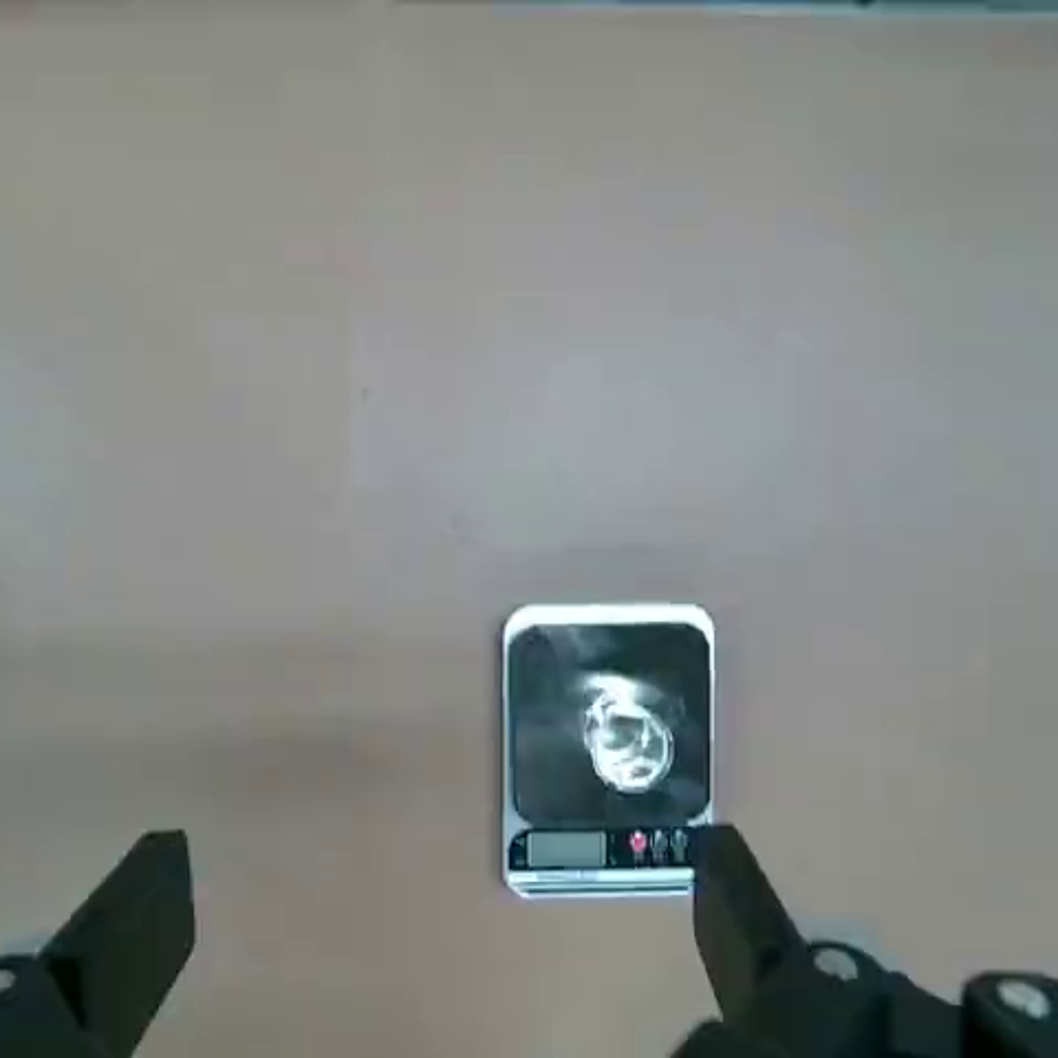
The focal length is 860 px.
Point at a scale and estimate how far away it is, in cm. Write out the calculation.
Position in the image: (609, 684)
Endpoints: (607, 605), (607, 895)
Size in pixels = 895 − 605 = 290 px
Real size ≈ 20.5 cm
Depth = focal length × real size / size in pixels = 860 × 20.5 / 290 = 60.8 cm
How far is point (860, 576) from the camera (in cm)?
61.6
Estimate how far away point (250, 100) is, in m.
0.59
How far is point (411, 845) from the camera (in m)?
0.60
